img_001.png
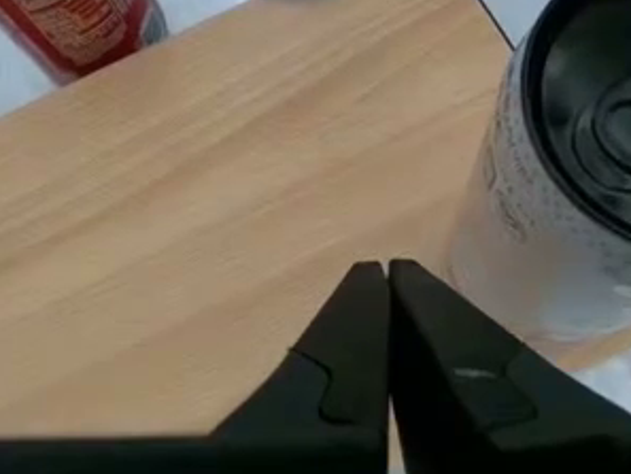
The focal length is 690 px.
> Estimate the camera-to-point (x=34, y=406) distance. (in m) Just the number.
0.261
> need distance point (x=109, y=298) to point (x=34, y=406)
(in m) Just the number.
0.047
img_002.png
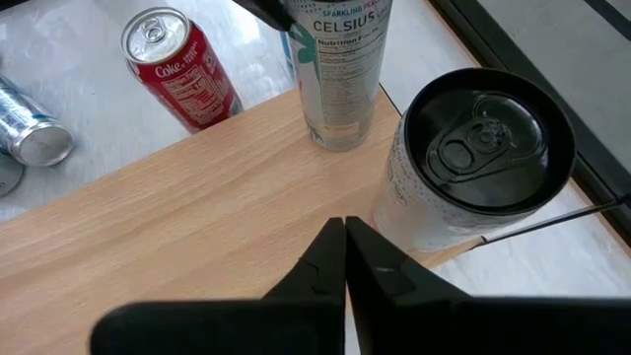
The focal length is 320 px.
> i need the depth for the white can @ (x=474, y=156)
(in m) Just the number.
0.112
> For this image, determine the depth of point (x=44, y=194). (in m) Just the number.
0.337
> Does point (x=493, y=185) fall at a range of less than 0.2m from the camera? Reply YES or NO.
YES
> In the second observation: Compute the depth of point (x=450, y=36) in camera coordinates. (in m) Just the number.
0.360
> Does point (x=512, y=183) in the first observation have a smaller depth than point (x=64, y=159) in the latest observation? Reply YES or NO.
YES
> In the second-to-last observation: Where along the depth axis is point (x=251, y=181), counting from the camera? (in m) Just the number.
0.274
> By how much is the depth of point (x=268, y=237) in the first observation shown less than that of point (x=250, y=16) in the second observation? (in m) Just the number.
0.134
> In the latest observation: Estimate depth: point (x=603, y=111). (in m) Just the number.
0.310
